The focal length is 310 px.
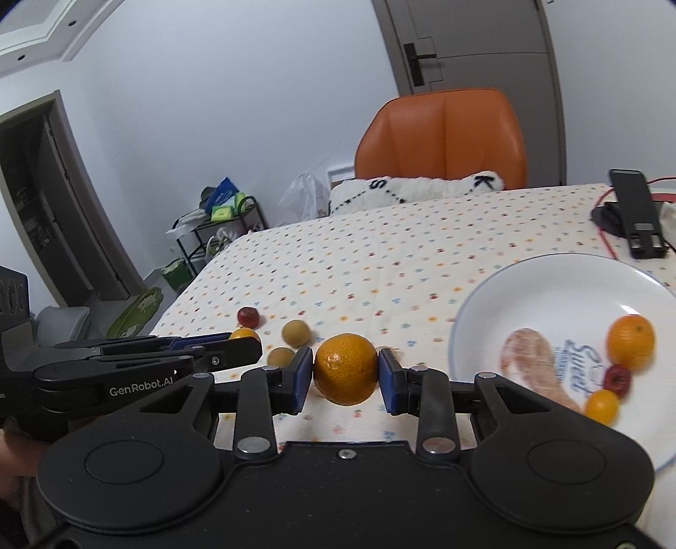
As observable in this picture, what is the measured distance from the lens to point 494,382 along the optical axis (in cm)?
8.5

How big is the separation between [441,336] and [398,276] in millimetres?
107

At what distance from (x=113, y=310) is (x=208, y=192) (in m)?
1.606

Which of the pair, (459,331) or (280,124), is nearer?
(459,331)

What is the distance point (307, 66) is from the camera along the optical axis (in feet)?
4.554

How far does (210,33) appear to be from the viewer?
4.262 feet

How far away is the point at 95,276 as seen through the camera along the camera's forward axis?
7.822ft

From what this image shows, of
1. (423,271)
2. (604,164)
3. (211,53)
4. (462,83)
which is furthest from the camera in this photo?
(211,53)

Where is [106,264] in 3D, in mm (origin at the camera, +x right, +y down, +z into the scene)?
(-2169, -139, 2230)

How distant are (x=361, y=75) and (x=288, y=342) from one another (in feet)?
5.118

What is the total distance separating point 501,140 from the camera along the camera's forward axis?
58.3cm

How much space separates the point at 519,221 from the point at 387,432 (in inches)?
12.40

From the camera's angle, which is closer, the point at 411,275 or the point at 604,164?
the point at 411,275

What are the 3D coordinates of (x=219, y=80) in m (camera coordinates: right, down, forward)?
(-0.760, -1.181, 1.482)

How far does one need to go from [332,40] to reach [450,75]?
0.630 meters

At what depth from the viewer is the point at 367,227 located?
0.475m

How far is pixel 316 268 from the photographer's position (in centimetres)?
41.2

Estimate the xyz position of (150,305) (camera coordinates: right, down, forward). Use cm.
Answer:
(-157.2, 20.3, 215.4)

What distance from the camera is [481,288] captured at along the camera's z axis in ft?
0.770

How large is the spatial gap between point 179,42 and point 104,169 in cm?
130.0

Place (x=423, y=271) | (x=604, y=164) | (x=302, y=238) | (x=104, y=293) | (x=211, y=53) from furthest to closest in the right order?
(x=104, y=293) > (x=211, y=53) > (x=604, y=164) > (x=302, y=238) > (x=423, y=271)

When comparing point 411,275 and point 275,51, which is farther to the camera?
point 275,51

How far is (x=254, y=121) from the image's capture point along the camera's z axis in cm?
162.0
